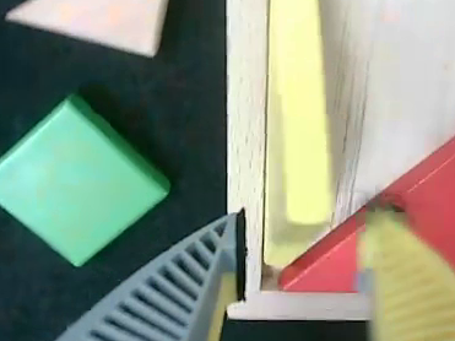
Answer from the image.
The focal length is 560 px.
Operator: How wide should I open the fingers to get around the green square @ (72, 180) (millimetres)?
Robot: 35 millimetres
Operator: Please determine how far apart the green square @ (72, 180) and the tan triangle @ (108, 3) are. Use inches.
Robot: 1.9 inches
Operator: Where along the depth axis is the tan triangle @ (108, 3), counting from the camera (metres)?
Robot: 0.131 metres
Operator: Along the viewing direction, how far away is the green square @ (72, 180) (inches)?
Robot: 5.8 inches
